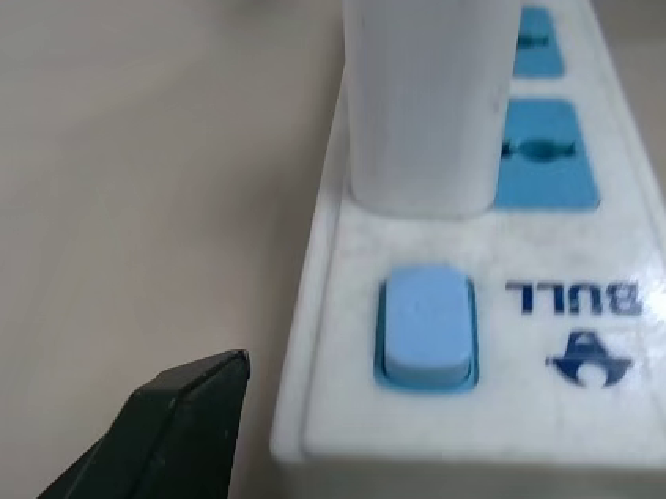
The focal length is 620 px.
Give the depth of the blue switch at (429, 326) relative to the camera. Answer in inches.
Its depth is about 3.2 inches.
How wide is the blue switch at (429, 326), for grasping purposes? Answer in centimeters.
1.2 centimeters, roughly.
